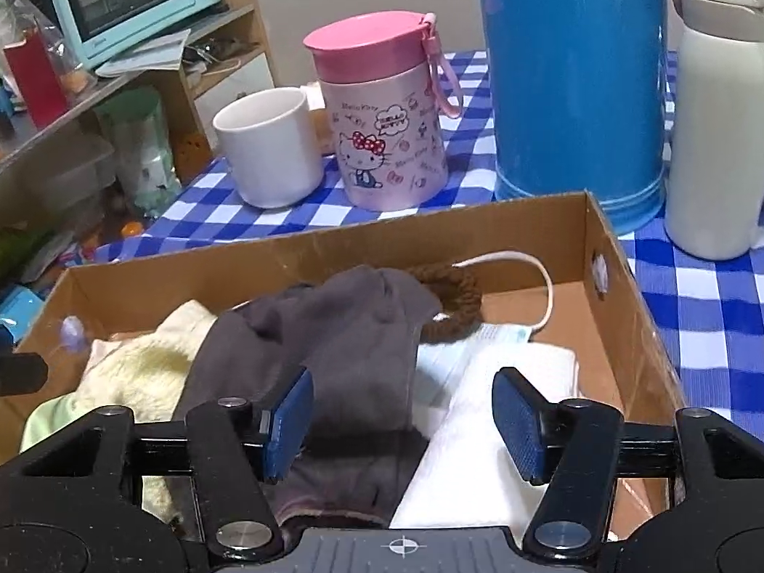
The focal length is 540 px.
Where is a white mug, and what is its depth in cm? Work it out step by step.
Pixel: (270, 146)
Opposite edges: (227, 163), (316, 136)
Size in the image = sqrt((316 - 227)^2 + (163 - 136)^2) = 93 px
True size: about 7.8 cm
Distance from the camera = focal length * true size / size in the image = 540 * 7.8 / 93 = 45.3 cm
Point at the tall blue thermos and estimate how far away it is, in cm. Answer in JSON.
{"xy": [571, 1], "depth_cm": 27.5}
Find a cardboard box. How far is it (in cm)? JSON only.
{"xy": [622, 298], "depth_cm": 23.5}
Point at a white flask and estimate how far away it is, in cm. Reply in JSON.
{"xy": [724, 117], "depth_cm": 26.2}
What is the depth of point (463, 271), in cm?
30.6
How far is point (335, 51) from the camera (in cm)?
35.3
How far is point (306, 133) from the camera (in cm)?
43.5
